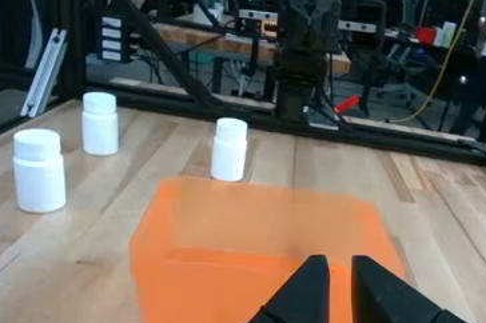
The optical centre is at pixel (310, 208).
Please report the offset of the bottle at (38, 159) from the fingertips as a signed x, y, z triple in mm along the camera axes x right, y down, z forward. (-247, -60, 272)
